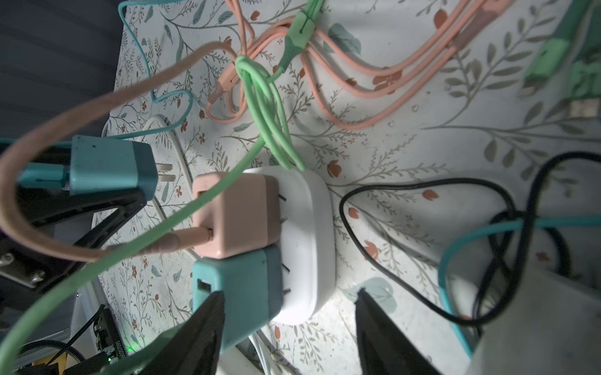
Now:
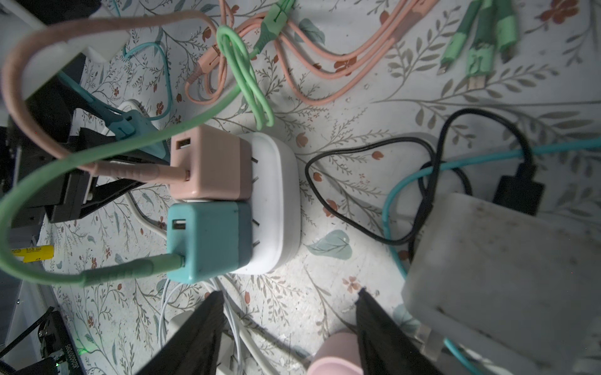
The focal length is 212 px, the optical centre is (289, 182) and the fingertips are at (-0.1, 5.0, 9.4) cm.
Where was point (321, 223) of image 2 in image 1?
[358, 266]
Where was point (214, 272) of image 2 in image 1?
[243, 334]
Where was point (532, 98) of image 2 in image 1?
out of view
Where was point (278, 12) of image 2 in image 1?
[304, 22]
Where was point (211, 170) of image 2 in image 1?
[235, 228]
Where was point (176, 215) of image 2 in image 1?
[201, 274]
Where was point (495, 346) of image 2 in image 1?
out of view
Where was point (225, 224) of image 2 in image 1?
[252, 279]
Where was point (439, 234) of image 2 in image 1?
[529, 332]
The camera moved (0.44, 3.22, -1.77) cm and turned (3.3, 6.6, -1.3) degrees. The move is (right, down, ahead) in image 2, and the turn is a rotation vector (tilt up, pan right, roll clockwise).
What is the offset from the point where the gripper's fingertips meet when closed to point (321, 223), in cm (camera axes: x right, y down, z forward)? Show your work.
Same point in image 1: (358, 266)
Lens distortion: small
With the camera's turn undone = (358, 266) rotated by (-3.3, -6.6, 1.3) degrees = (331, 279)
Parallax in y = 279 − 223 = 56 px
Pixels from centre = 279 − 182 = 97 px
Depth = (focal length × move down − pixels from centre × move ahead) ÷ parallax = (212 × 3.22 − 97 × (-1.77)) ÷ 56 = (682.64 − (-171.69)) ÷ 56 = 854.33 ÷ 56 = 15.3 cm
Right of the camera ≈ 2.3 cm
Down from the camera ≈ 2.8 cm
Offset = (right, down, depth) − fingertips = (2.3, 2.8, 15.3) − (-0.1, 5.0, 9.4) = (2.4, -2.2, 5.9) cm
If I closed now, would that point be between the fingertips? no
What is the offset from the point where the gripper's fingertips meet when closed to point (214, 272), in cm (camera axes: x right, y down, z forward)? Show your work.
Same point in image 1: (243, 334)
Lens distortion: small
With the camera's turn undone = (243, 334) rotated by (-3.3, -6.6, 1.3) degrees = (210, 358)
Parallax in y = 358 − 272 = 86 px
Pixels from centre = 358 − 182 = 176 px
Depth = (focal length × move down − pixels from centre × move ahead) ÷ parallax = (212 × 3.22 − 176 × (-1.77)) ÷ 86 = (682.64 − (-311.52)) ÷ 86 = 994.16 ÷ 86 = 11.6 cm
Right of the camera ≈ -4.1 cm
Down from the camera ≈ 4.6 cm
Offset = (right, down, depth) − fingertips = (-4.1, 4.6, 11.6) − (-0.1, 5.0, 9.4) = (-4.0, -0.4, 2.2) cm
If I closed now, would that point be between the fingertips? no
